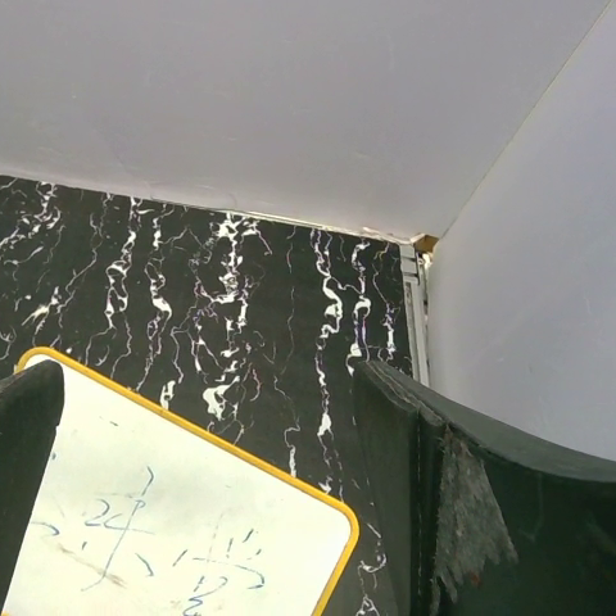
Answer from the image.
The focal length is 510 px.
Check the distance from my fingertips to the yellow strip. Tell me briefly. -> About 26.9 centimetres straight-line.
